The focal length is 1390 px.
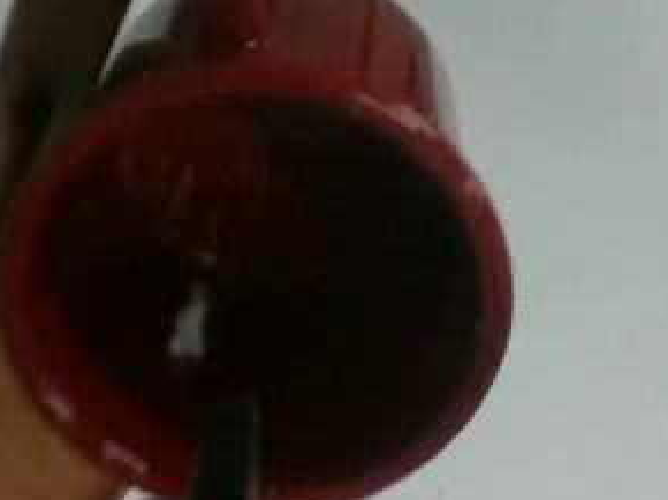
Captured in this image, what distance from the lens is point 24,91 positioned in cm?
30.6

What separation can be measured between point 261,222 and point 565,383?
32.1cm

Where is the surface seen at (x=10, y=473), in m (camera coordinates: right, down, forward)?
(-0.107, 0.074, 0.465)

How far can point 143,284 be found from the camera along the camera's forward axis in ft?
1.025

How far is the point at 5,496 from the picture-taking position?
0.461m

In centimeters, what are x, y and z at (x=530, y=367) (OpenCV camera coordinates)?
(8.5, 5.1, 60.3)

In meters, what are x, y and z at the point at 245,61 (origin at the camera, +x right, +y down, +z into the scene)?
(-0.016, -0.034, 0.250)

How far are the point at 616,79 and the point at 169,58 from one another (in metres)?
0.493

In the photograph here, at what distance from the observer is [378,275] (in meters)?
0.308

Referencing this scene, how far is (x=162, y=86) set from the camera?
0.250 metres

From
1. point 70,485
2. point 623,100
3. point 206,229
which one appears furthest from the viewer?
point 623,100

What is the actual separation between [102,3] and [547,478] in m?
0.356

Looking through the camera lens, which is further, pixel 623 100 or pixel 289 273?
pixel 623 100

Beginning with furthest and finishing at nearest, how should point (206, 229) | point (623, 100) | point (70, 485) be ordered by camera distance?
point (623, 100)
point (70, 485)
point (206, 229)

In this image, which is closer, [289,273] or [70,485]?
[289,273]

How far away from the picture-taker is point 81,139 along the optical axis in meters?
0.257

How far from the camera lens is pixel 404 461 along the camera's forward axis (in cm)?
28.6

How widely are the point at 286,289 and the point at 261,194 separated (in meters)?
0.024

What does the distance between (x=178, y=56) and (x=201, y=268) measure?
0.239 ft

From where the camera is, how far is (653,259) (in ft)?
2.177

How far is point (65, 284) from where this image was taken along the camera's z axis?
294mm

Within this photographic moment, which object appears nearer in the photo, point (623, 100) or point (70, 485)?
point (70, 485)

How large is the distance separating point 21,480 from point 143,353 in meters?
0.177
